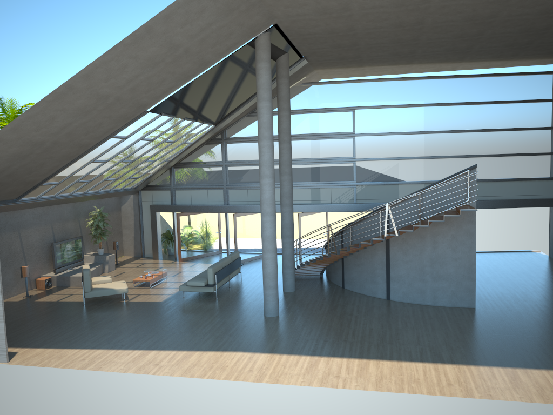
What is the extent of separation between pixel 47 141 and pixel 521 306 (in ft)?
39.8

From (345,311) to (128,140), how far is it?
24.8ft

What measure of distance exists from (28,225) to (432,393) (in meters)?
13.2

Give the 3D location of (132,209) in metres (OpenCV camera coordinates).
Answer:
(-6.20, 0.10, 20.55)

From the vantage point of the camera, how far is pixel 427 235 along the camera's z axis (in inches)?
486

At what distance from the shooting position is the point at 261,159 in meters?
11.7

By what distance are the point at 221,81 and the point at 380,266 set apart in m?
6.64

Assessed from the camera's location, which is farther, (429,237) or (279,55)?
(279,55)

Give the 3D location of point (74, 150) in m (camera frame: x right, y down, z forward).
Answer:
(-5.11, -1.44, 12.13)

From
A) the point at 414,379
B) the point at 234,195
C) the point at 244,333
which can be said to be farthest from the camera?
the point at 234,195

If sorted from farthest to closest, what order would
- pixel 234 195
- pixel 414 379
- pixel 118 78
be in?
pixel 234 195, pixel 118 78, pixel 414 379

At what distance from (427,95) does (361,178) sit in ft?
12.2

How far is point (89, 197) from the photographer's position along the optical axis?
1673 centimetres

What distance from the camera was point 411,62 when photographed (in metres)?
16.4

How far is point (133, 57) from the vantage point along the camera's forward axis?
916 cm

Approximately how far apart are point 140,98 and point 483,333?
9.35m

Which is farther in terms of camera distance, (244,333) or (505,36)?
(505,36)

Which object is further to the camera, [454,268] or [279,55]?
[279,55]

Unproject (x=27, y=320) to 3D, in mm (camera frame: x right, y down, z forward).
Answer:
(-6422, 2901, 12341)

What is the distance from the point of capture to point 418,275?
1256 centimetres

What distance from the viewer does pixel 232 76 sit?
13.0m

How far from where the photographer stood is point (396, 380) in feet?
27.3

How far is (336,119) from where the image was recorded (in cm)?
1745
